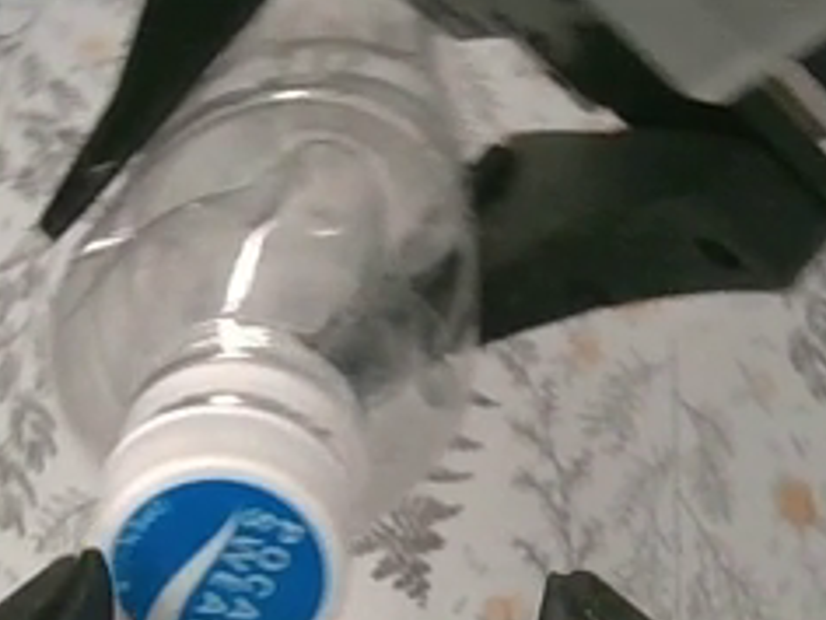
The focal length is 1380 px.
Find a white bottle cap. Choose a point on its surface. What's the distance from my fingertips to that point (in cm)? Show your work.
Where the fingertips would meet: pixel (323, 599), depth ≈ 14.9 cm
White bottle cap: pixel (236, 460), depth ≈ 15.0 cm
Forward = object depth - fingertip depth = 15.0 - 14.9 = 0.1 cm
Right of the fingertips ≈ -0.9 cm
Down from the fingertips ≈ -1.5 cm
Total distance = √(forward² + right² + down²) = √(0.1² + (-0.9)² + (-1.5)²) = 1.8 cm
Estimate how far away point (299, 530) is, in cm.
15.3
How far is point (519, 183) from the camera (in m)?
0.245
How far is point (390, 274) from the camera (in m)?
0.196
